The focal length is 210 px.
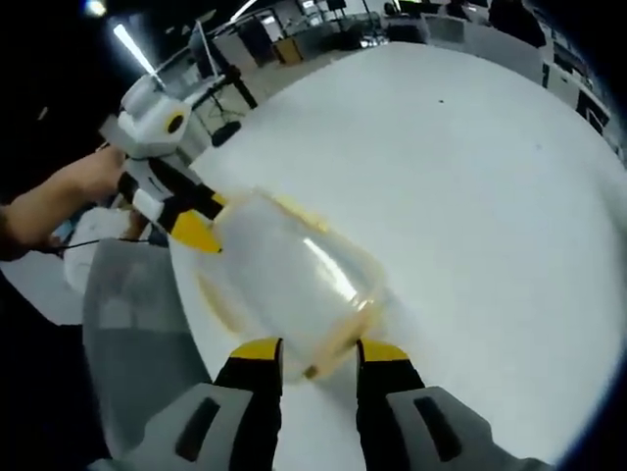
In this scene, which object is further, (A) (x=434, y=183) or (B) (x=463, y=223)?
(A) (x=434, y=183)

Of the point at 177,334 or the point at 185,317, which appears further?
the point at 185,317

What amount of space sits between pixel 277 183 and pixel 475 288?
0.980 feet

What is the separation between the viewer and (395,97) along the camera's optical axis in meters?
0.33

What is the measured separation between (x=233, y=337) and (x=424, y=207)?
0.893ft

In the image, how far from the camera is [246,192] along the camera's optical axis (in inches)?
13.04

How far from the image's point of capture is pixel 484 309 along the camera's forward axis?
142mm

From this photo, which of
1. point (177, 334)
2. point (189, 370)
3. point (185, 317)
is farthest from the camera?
point (185, 317)

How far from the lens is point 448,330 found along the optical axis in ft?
0.49

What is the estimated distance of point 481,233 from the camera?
0.17m

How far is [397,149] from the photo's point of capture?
10.28 inches

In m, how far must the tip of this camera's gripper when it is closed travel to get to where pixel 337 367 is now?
0.08

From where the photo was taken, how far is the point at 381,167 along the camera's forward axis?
0.26 metres

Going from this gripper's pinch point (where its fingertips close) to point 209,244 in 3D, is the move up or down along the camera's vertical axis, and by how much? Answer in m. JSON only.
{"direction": "up", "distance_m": 0.052}

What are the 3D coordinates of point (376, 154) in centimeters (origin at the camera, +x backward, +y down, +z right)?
(-26.9, -12.3, 8.5)

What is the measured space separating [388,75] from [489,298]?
555 millimetres

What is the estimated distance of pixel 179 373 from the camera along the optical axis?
0.634ft

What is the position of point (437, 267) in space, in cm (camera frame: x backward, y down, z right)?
(-17.9, 2.6, 11.8)

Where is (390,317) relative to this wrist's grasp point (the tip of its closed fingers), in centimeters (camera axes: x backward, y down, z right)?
(-4.8, 1.6, 5.7)

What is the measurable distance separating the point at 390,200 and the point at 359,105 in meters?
0.26

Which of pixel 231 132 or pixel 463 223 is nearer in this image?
pixel 463 223

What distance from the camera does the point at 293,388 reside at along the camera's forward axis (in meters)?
0.17

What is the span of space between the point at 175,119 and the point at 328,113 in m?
0.31

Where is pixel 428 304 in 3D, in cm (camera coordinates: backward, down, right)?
(-16.7, 5.9, 10.4)

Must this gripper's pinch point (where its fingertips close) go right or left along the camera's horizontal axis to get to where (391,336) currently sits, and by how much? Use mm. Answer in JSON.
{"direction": "right", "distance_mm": 57}

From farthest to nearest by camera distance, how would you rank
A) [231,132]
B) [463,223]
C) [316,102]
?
[231,132], [316,102], [463,223]

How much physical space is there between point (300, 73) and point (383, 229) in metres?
3.84
